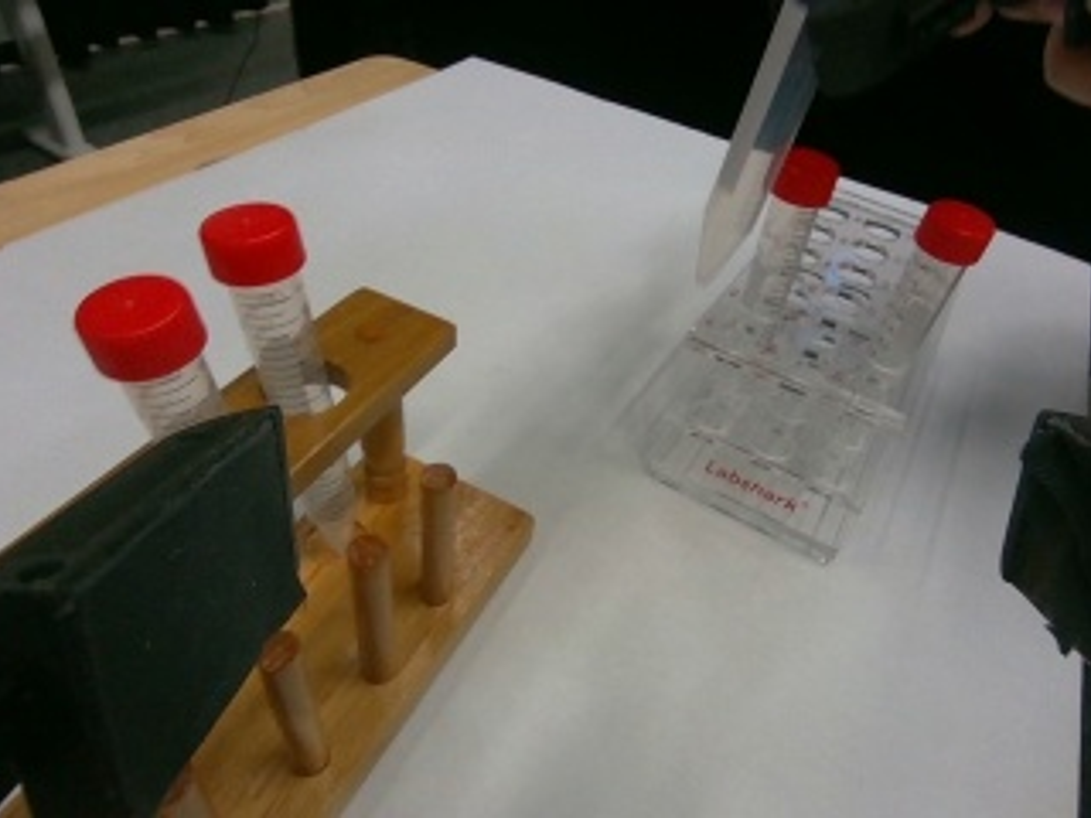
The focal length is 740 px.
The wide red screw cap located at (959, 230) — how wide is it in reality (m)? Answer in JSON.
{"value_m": 0.021}
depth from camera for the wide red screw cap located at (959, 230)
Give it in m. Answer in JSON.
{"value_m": 0.219}
